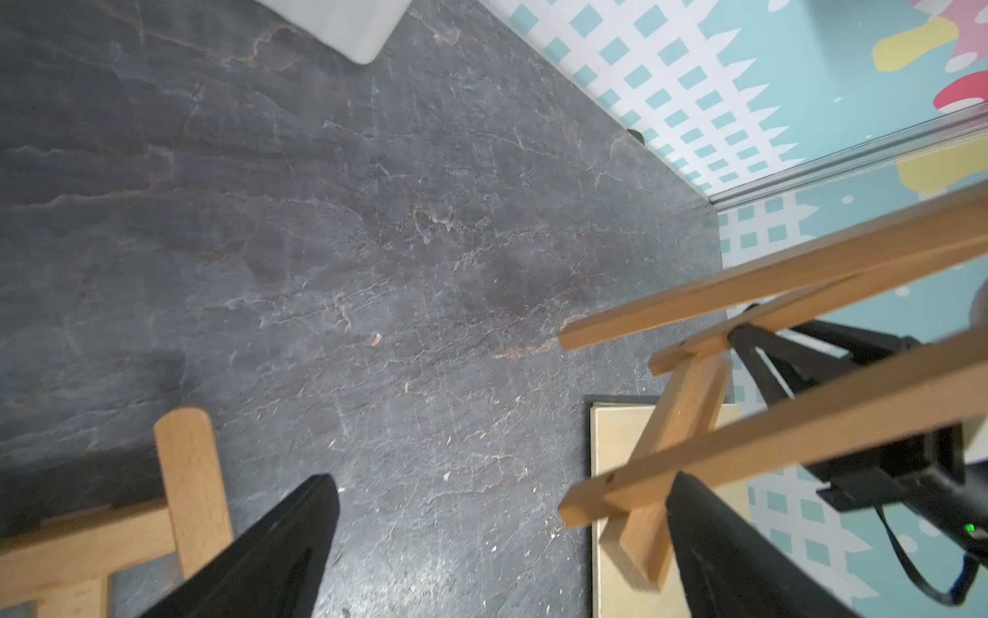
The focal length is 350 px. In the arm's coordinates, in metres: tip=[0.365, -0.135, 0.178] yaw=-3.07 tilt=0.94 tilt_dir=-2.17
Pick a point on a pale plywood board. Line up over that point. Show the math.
Pale plywood board: at (615, 421)
Where the gripper would land: (331, 432)
Gap right in the image ~ 0.300 m
Gap up in the image ~ -0.013 m (measured parallel to the ground, though from here the point appears above the landing spot)
Image right, in the arm's axes = (cos(yaw), sin(yaw)) = (cos(-3.07), sin(-3.07)) = (-0.997, -0.072)
Image up, in the arm's axes = (-sin(yaw), cos(yaw)) = (0.072, -0.997)
Move = gap right * image right + gap up * image up = 0.300 * (-0.997, -0.072) + (-0.013) * (0.072, -0.997) = (-0.300, -0.009) m
Goal = tip + move = (0.365, -0.135) + (-0.300, -0.009) = (0.065, -0.144) m
Distance to move = sqrt((-0.300)**2 + (-0.009)**2) = 0.300 m
Lined up already (within 0.02 m)? 0.300 >= 0.02, so no
